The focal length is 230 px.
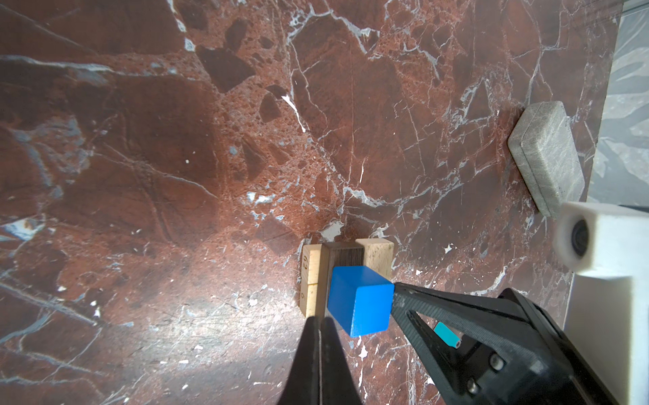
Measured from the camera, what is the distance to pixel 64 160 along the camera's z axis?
11.5 centimetres

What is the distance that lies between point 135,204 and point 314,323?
12.0 cm

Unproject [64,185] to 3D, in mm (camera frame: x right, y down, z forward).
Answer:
(-132, -8, 116)

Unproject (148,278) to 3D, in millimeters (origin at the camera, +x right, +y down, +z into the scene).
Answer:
(-105, 43, 137)

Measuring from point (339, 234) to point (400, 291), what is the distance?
0.06 m

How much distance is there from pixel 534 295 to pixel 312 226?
0.44 meters

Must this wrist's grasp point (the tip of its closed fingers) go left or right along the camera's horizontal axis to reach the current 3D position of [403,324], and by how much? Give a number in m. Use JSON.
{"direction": "right", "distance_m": 0.055}

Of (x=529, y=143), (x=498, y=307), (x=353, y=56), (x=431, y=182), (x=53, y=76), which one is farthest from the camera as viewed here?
(x=529, y=143)

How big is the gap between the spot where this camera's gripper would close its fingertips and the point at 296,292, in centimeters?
9.2

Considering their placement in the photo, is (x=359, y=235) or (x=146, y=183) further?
(x=359, y=235)

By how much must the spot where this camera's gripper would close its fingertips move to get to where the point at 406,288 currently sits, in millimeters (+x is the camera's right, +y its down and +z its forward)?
(58, 4, 61)

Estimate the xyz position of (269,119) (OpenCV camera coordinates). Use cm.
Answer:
(-3.7, -5.3, 15.7)

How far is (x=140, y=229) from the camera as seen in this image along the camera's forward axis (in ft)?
0.43

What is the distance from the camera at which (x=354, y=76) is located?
0.597 ft

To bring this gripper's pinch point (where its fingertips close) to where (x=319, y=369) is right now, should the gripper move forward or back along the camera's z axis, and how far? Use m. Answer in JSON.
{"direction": "back", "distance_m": 0.022}

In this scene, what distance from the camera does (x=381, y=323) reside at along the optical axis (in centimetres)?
14.4

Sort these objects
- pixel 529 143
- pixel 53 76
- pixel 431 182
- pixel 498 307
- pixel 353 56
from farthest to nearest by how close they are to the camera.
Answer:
1. pixel 529 143
2. pixel 431 182
3. pixel 353 56
4. pixel 498 307
5. pixel 53 76

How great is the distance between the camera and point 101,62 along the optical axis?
0.382 ft

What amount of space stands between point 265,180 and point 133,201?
0.07 m

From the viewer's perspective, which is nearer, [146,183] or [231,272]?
[146,183]

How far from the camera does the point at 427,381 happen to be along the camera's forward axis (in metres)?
0.28

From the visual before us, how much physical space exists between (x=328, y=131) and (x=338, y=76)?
0.04 meters

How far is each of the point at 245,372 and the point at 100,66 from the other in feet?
0.66

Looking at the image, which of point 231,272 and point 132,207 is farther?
point 231,272

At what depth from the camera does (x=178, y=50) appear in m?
0.13

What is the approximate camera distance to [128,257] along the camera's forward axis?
13.1cm

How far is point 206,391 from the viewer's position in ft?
0.52
